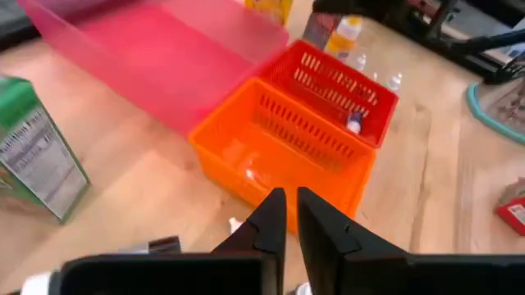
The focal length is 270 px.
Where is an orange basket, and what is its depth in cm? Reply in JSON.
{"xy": [268, 146], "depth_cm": 30.5}
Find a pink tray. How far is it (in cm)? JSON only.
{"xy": [174, 50], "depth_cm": 36.0}
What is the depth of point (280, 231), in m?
0.069
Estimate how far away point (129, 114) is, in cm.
28.7
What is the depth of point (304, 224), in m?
0.092
